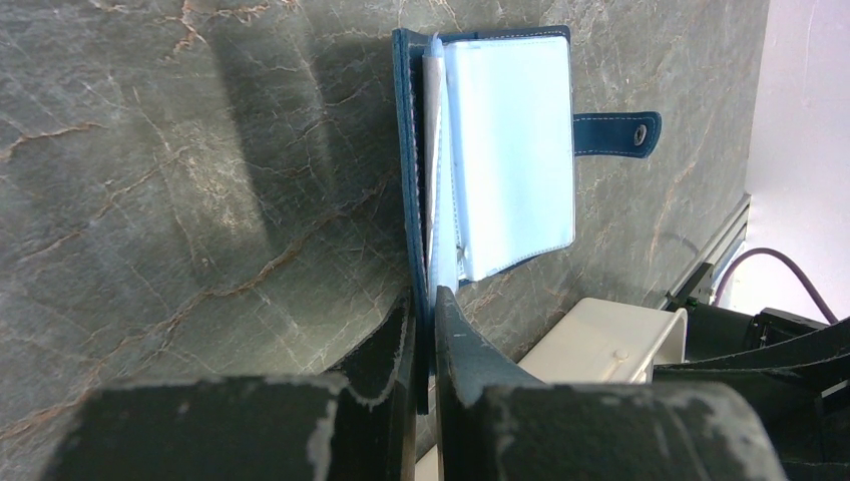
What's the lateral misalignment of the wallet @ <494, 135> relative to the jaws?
Should be 2.6 cm to the right.

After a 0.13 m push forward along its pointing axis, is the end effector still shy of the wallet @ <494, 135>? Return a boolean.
False

